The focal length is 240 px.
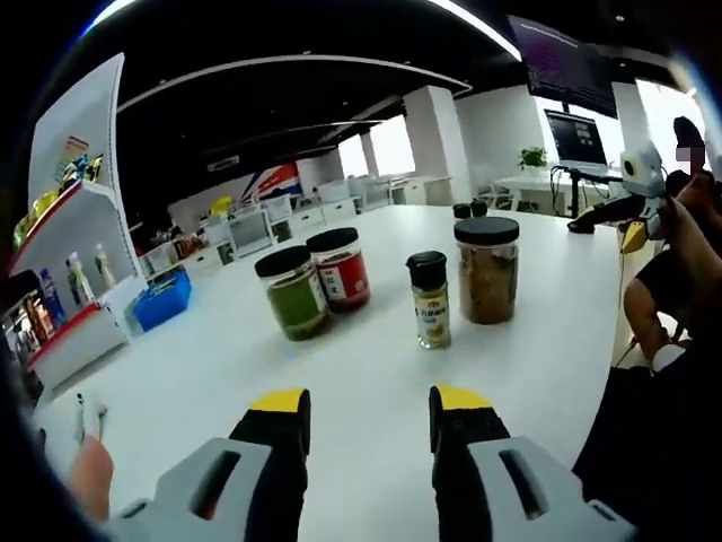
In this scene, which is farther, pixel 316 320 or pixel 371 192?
pixel 371 192

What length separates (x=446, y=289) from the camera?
0.804ft

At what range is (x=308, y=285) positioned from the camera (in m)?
0.32

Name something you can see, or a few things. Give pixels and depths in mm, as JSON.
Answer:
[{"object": "big brown jar", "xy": [486, 271], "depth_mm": 254}, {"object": "green jar", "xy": [292, 293], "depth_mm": 309}, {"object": "red jar", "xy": [340, 269], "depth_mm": 355}]

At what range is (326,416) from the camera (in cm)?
20.7

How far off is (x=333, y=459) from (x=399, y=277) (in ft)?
1.17

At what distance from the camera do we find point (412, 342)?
0.29m

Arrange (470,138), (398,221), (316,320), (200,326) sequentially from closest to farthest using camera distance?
(316,320), (200,326), (398,221), (470,138)

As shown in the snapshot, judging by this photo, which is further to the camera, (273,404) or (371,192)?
(371,192)

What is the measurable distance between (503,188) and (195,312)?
108.02 inches

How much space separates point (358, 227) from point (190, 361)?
2.677 feet

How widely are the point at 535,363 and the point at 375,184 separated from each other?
285.0 centimetres

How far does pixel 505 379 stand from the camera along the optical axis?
0.20 metres

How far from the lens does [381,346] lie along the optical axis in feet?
0.97

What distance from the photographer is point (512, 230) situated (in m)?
0.23

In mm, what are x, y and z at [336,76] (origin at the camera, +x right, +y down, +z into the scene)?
(-502, -3042, 2688)

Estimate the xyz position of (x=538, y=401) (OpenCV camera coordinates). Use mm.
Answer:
(157, 117, 157)

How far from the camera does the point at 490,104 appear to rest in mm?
3508
